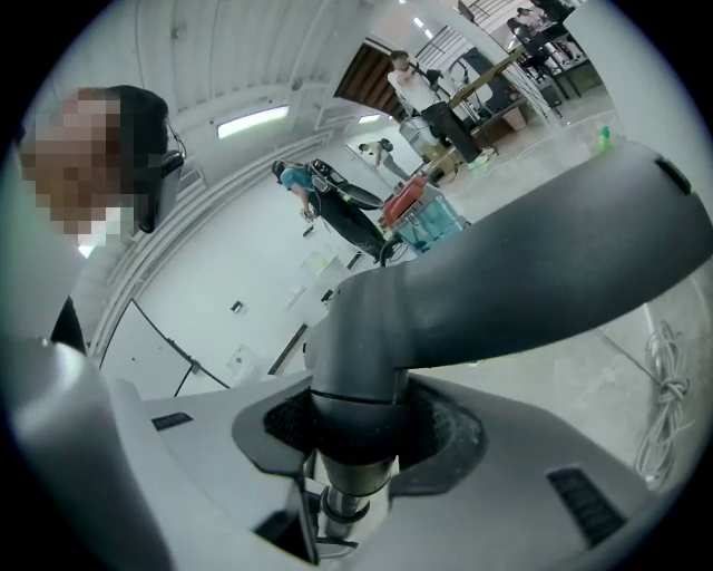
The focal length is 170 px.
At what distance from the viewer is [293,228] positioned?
9.423ft

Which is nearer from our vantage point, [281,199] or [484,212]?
[484,212]

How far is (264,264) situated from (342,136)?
4.142m

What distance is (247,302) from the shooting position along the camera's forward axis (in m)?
2.387

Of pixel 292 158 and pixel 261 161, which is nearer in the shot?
pixel 261 161

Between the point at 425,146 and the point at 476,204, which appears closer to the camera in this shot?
the point at 476,204

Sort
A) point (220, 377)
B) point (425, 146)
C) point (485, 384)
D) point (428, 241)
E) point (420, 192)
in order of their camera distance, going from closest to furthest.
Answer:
1. point (485, 384)
2. point (420, 192)
3. point (428, 241)
4. point (220, 377)
5. point (425, 146)

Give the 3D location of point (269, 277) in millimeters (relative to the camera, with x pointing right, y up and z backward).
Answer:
(-1501, 212, -2587)

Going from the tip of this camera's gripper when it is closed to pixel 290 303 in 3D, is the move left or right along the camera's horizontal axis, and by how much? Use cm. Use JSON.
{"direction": "left", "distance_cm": 81.7}

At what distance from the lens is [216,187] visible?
6.367 ft

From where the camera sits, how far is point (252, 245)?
8.250 feet

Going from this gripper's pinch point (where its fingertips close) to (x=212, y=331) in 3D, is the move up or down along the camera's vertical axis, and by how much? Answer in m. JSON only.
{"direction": "down", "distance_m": 0.585}

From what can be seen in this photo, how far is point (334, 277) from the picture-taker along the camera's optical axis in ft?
8.067

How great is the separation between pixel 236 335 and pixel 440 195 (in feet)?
9.785

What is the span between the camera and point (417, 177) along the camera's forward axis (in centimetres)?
67.9

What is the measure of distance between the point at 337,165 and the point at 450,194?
3.169m

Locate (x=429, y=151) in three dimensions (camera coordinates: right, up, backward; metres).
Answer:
(1.338, 2.685, -2.594)

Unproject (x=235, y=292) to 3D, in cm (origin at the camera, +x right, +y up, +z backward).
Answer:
(-196.3, -4.3, -231.8)

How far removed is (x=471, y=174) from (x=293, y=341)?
10.871 feet

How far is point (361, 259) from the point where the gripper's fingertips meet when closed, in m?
3.344

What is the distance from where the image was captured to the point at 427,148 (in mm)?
2609

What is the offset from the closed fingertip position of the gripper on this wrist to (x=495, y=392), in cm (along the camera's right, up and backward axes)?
(33.4, -19.4, -20.1)

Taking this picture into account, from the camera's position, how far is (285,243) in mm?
2777

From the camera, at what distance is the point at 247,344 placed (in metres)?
2.292

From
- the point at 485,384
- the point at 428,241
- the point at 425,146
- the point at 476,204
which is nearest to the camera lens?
the point at 485,384

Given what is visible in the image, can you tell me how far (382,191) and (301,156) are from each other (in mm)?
2174

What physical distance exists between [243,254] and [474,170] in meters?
3.460
